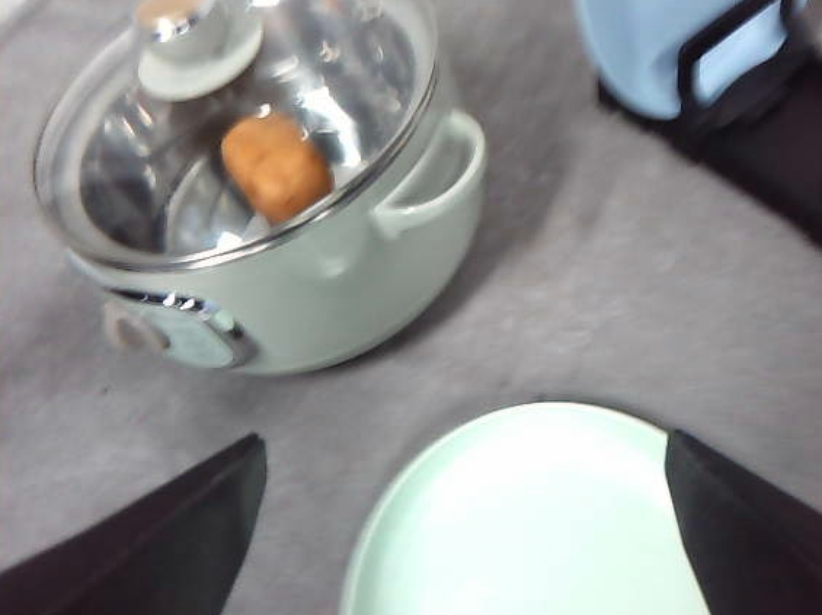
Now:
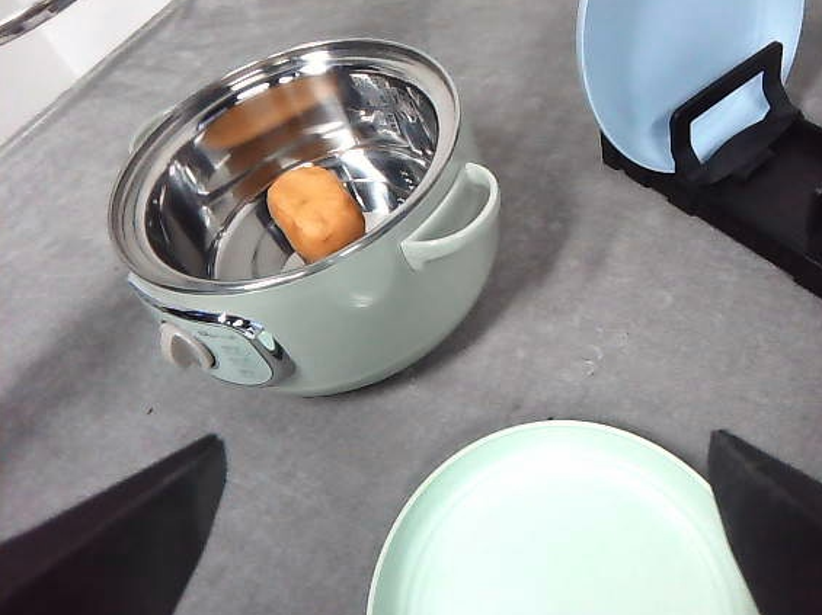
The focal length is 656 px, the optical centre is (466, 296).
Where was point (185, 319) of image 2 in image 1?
[129, 300]
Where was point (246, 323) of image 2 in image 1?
[199, 304]
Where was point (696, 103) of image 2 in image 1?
[705, 37]
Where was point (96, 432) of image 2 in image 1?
[48, 413]
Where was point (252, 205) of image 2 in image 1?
[204, 161]
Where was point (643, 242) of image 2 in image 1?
[642, 195]
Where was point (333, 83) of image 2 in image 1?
[291, 16]
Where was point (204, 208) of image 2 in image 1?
[148, 169]
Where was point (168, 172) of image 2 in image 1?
[102, 129]
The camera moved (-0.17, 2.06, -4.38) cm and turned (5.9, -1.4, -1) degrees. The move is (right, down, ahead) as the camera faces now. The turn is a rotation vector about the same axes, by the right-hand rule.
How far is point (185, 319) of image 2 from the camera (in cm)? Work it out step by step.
Match in image 1: (129, 300)
Lens distortion: small
With the camera's turn undone = (129, 300) rotated by (-5.9, 1.4, 1) degrees = (147, 362)
Disparity in y = 362 - 319 = 43 px
Pixels from centre = 362 - 296 = 66 px
Depth = (focal length * move down - pixels from centre * move ahead) / disparity = (656 * 2.06 - 66 * (-4.38)) / 43 = (1351.36 - (-289.08)) / 43 = 1640.44 / 43 = 38.1 cm
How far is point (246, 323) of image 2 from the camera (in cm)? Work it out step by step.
Match in image 1: (199, 304)
Lens distortion: small
With the camera's turn undone = (199, 304) rotated by (-5.9, 1.4, 1) degrees = (215, 367)
Disparity in y = 367 - 323 = 44 px
Pixels from centre = 367 - 296 = 71 px
Depth = (focal length * move down - pixels from centre * move ahead) / disparity = (656 * 2.06 - 71 * (-4.38)) / 44 = (1351.36 - (-310.98)) / 44 = 1662.34 / 44 = 37.8 cm
